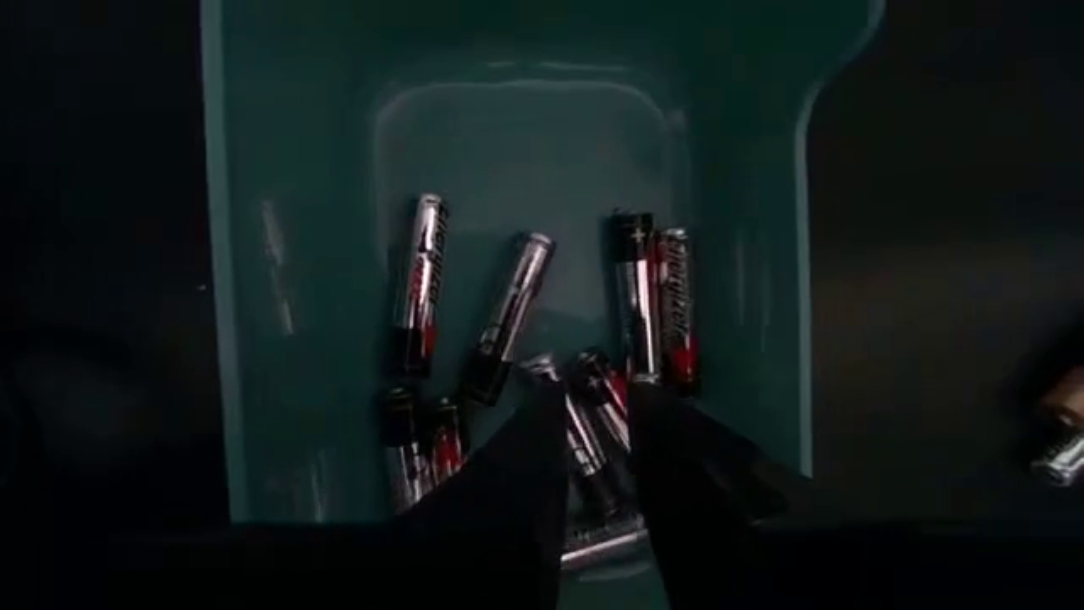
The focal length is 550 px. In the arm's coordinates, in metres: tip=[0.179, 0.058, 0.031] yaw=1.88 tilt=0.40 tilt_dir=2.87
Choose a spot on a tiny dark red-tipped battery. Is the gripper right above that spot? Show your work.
Tiny dark red-tipped battery: at (674, 246)
Going straight down, the gripper lands at: (554, 380)
Error right in the image ≈ 0.028 m
Error up in the image ≈ 0.034 m
Image right, in the arm's axes = (cos(yaw), sin(yaw)) = (cos(1.88), sin(1.88)) = (-0.304, 0.953)
Image up, in the arm's axes = (-sin(yaw), cos(yaw)) = (-0.953, -0.304)
Move = error right × image right + error up × image up = 0.028 × (-0.304, 0.953) + 0.034 × (-0.953, -0.304) = (-0.041, 0.016) m
New position = tip + move = (0.179, 0.058) + (-0.041, 0.016) = (0.138, 0.074) m
Distance to move = √((-0.041)² + 0.016²) = 0.044 m
Lined up (within 0.02 m)? 0.044 ≥ 0.02, so no
